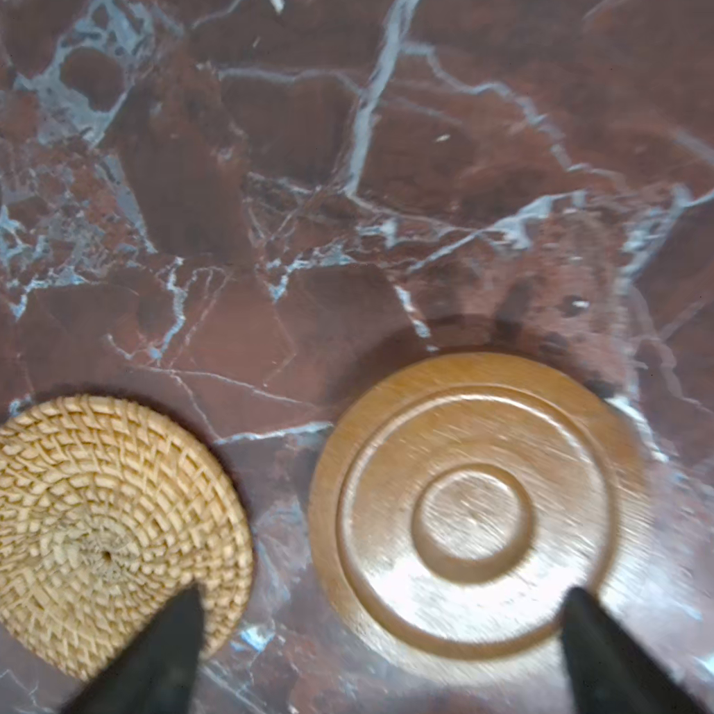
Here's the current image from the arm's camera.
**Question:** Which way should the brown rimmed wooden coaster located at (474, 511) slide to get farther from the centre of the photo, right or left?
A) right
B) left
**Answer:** A) right

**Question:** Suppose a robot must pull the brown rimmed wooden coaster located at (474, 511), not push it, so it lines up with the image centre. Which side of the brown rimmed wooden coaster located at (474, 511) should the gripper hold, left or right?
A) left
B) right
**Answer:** A) left

